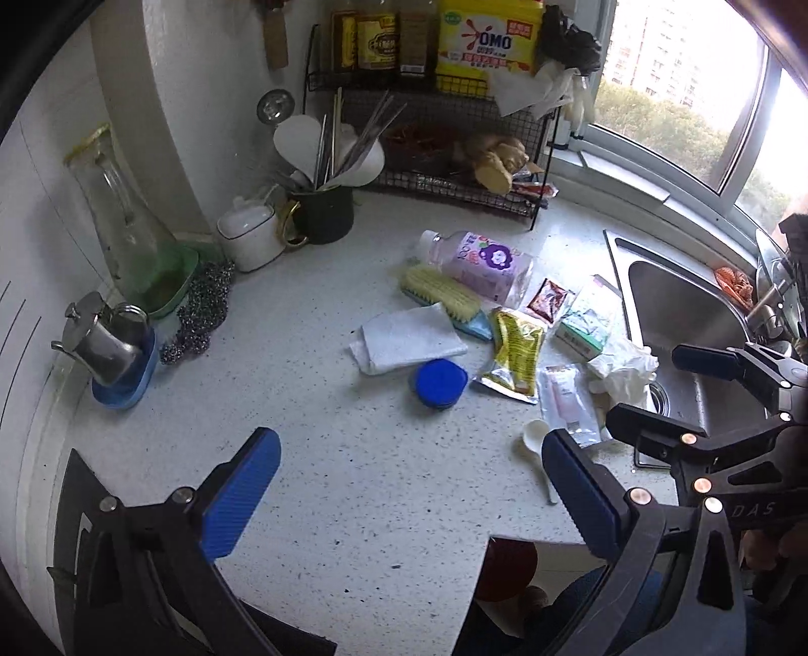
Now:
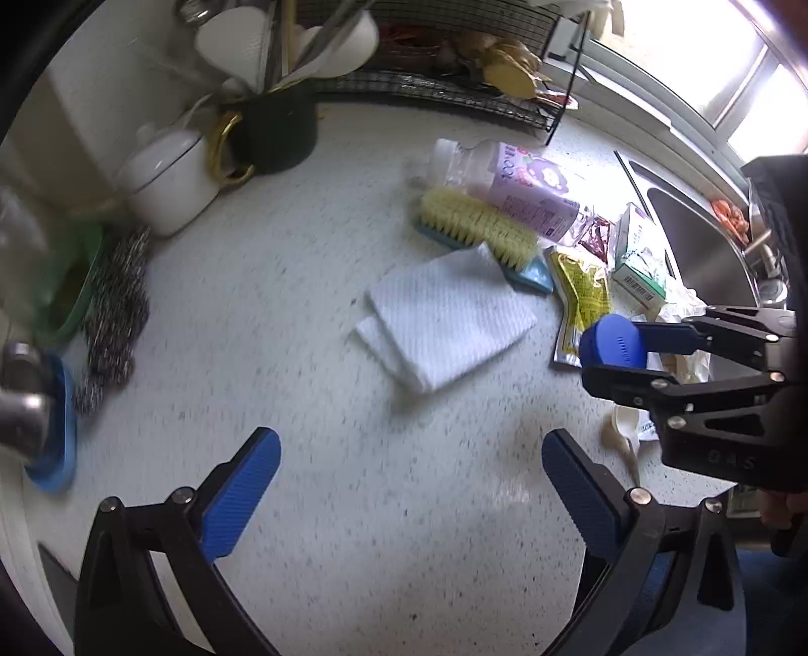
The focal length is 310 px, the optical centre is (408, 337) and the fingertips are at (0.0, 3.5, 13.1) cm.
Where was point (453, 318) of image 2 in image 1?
[409, 348]
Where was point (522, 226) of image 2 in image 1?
[472, 292]
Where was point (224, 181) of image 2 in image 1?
[287, 244]
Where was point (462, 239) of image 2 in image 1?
[429, 300]
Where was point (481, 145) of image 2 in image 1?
[455, 234]
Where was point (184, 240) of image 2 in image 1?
[257, 277]
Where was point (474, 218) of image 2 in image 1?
[436, 286]
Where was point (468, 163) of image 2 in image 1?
[439, 248]
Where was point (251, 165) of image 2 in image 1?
[306, 236]
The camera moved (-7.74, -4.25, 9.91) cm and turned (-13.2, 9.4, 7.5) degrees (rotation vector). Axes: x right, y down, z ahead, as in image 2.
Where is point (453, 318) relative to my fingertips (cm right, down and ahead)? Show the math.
Same point in image 1: (409, 348)
Lens distortion: small
Without the rotation = (409, 348) rotated by (13.2, -9.4, -7.5) degrees = (354, 279)
Parallax in x = 354 − 453 = -99 px
Pixels from centre = 354 − 408 = -54 px
Depth = (focal length × move right − pixels from centre × move ahead) ÷ parallax = (310 × (-7.74) − (-54) × 9.91) ÷ (-99) = (-2399.4 − (-535.14)) ÷ (-99) = -1864.26 ÷ (-99) = 18.8 cm
Right of the camera = (x − centre x) × depth ÷ focal length = (453 − 408) × 18.8 ÷ 310 = 2.7 cm
Down from the camera = (y − centre y) × depth ÷ focal length = (318 − 337) × 18.8 ÷ 310 = -1.2 cm
From the fingertips = (right, down, depth) − fingertips = (2.7, -1.2, 18.8) − (0.0, 3.5, 13.1) = (2.7, -4.7, 5.7) cm
Between the fingers? no
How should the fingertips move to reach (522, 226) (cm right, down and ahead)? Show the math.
Same point in image 1: (472, 292)
Lens distortion: too large to triangulate
Depth ≈ 19.8 cm
Right of the camera ≈ 8.1 cm
Down from the camera ≈ -7.9 cm
From the fingertips = (right, down, depth) − fingertips = (8.1, -7.9, 19.8) − (0.0, 3.5, 13.1) = (8.1, -11.4, 6.7) cm
Between the fingers? no
